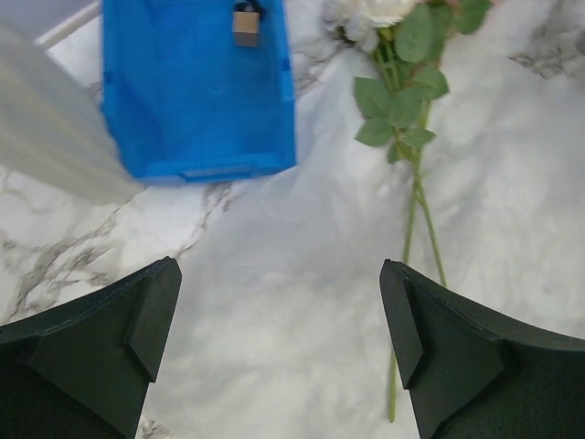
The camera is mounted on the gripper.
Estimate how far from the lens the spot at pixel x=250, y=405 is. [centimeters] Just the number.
35.5

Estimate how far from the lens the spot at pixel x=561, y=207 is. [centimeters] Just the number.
39.9

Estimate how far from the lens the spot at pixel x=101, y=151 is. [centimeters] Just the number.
28.4

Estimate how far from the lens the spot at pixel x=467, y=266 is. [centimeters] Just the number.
38.4

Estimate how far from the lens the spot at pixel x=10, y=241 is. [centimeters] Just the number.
36.8

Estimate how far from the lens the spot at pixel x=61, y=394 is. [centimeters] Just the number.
7.7

